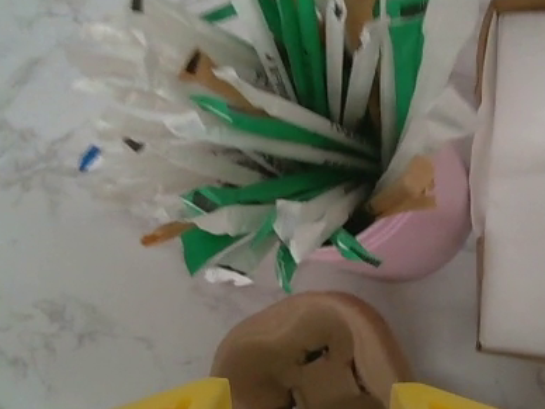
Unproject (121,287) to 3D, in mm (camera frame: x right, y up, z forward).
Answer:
(-122, -68, 462)

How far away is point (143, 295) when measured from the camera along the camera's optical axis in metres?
0.450

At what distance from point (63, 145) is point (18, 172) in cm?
5.7

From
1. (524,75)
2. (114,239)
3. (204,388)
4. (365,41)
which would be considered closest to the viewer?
(204,388)

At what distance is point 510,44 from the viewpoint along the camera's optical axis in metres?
0.319

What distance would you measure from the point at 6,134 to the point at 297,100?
1.392ft

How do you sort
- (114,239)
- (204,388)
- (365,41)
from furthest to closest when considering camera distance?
(114,239) → (365,41) → (204,388)

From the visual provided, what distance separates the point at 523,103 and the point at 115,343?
348 mm

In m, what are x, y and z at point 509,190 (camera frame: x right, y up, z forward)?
(0.133, 0.008, 0.303)

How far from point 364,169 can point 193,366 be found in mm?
244

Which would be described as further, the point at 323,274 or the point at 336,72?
the point at 323,274

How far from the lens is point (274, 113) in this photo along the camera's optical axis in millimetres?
189

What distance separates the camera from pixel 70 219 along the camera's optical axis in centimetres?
50.1

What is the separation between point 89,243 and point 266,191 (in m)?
0.325

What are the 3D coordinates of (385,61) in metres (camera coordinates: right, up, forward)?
(0.039, 0.050, 0.189)

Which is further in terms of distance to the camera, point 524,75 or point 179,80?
point 524,75

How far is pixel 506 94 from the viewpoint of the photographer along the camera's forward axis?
0.315 metres

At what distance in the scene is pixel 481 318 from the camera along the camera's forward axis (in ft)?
0.936

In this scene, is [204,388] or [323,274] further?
[323,274]

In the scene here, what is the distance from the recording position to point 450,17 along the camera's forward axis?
155mm

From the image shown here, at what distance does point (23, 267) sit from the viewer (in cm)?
51.4

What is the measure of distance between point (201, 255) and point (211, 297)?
0.255m

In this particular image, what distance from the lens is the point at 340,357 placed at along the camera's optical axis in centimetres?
33.4
